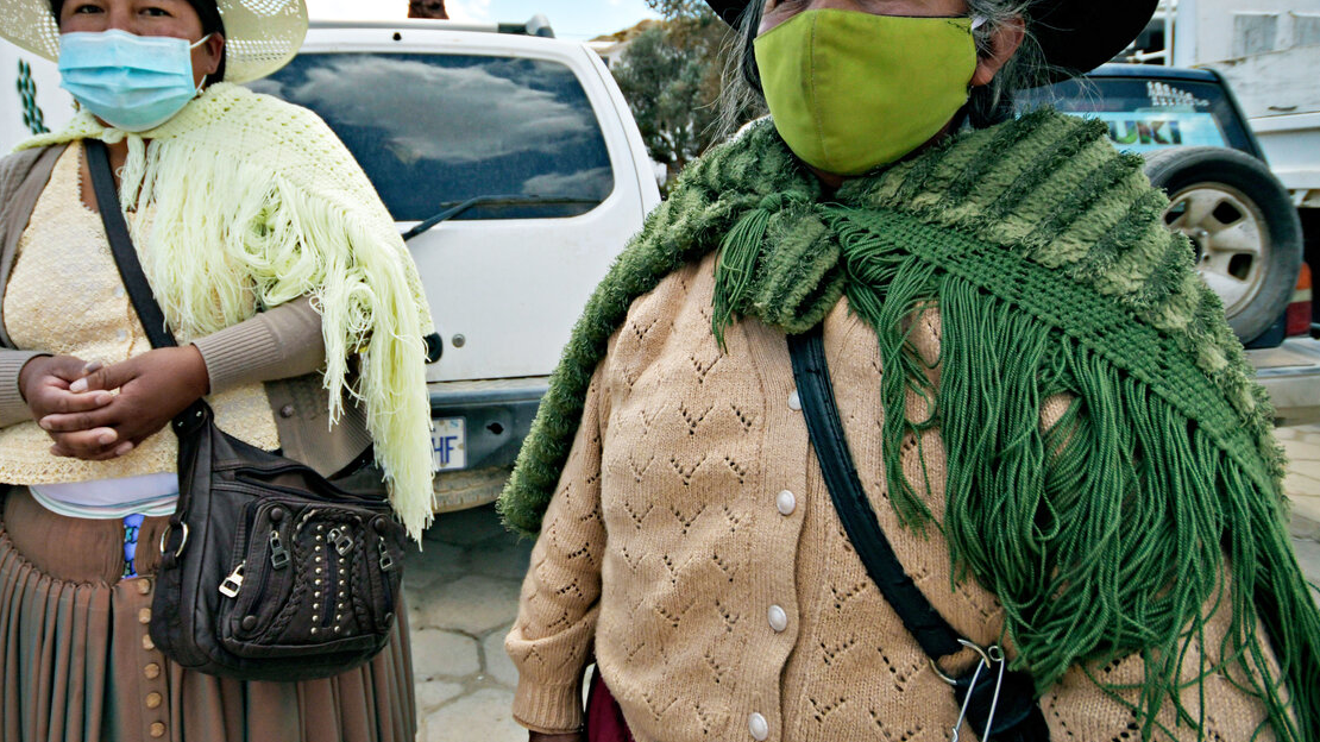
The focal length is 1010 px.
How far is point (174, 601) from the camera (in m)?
1.129
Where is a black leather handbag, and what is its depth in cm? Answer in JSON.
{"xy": [259, 535], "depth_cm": 114.9}
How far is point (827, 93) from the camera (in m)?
0.957
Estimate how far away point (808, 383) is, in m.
0.914
